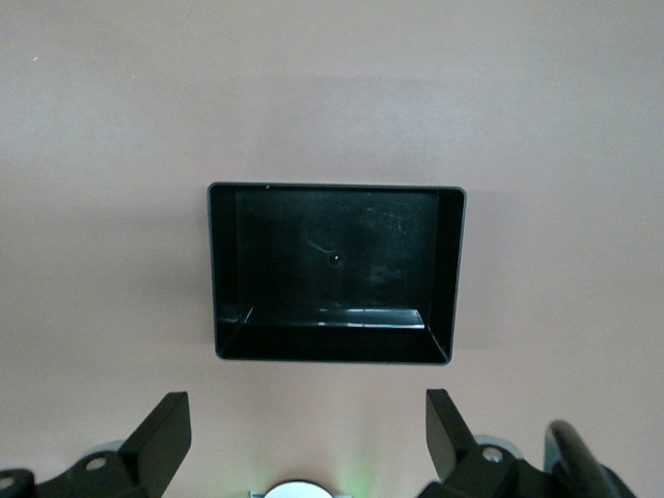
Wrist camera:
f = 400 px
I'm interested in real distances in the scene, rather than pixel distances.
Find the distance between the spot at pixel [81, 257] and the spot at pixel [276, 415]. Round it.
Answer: 0.41 meters
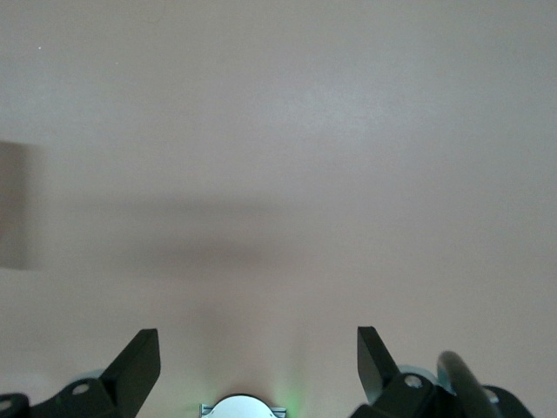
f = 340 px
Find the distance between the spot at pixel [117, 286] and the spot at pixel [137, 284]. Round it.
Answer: 0.04 meters
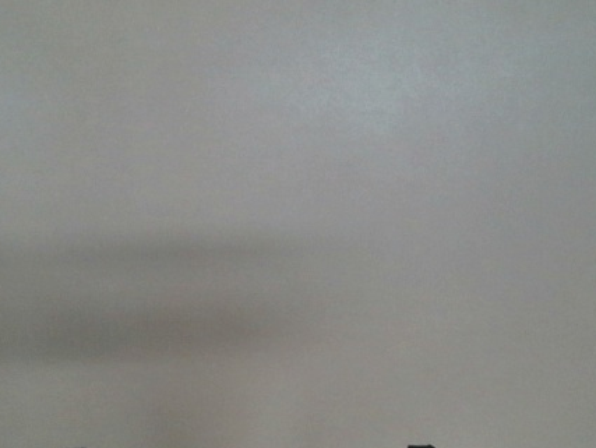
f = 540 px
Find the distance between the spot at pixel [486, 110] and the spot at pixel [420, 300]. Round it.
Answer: 0.23 meters
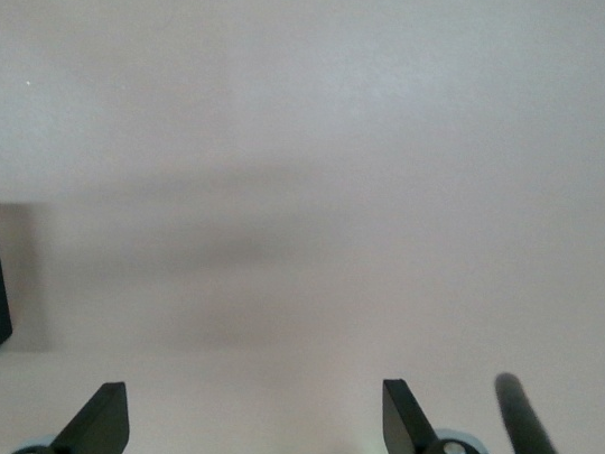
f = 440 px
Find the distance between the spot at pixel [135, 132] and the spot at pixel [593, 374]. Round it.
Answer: 0.79 meters
